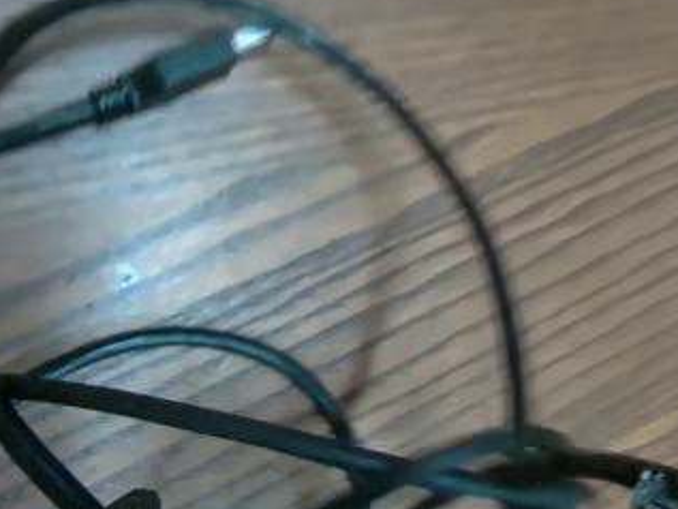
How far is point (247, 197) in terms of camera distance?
0.19m

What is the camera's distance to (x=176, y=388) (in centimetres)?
18.4

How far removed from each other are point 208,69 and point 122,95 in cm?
2.3

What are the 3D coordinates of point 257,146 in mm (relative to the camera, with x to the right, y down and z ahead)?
(-22, -29, 195)

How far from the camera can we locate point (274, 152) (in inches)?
7.76

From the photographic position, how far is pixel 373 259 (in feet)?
0.68

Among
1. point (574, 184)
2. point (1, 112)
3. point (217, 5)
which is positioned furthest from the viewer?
point (574, 184)

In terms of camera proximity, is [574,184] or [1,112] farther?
[574,184]

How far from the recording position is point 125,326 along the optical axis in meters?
0.18

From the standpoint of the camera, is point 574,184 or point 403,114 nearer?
point 403,114

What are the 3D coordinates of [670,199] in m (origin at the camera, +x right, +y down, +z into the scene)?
(0.127, -0.021, 0.256)

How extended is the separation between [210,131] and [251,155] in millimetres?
12

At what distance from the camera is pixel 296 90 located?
0.657 feet

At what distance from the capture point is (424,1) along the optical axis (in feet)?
0.71

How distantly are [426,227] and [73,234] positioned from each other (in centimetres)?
9.9

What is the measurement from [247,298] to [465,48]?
0.11 meters

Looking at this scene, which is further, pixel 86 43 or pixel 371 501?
pixel 371 501

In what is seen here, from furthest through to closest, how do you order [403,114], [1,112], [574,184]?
[574,184]
[403,114]
[1,112]

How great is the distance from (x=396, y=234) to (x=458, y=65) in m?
0.06

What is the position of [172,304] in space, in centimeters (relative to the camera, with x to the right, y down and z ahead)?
(-4.3, 1.3, 18.4)

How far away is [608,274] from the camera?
0.24 m

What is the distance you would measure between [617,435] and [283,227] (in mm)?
144

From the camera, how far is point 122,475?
178mm
